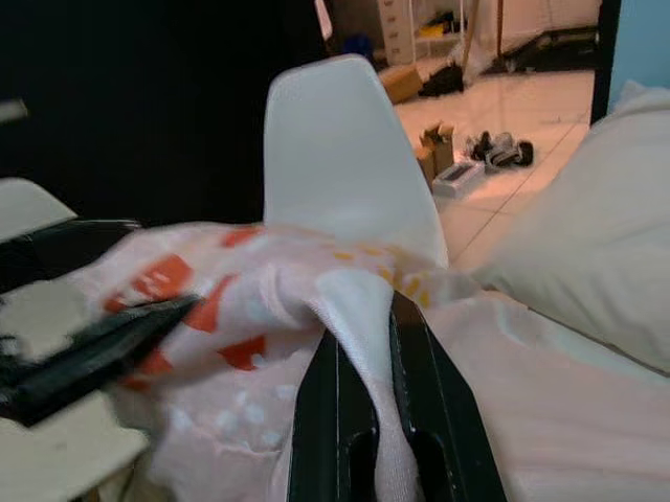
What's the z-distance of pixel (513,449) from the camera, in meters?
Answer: 0.095
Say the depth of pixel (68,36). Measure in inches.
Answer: 31.6
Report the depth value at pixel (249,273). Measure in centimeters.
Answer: 11.8
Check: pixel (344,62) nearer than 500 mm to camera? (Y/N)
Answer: N
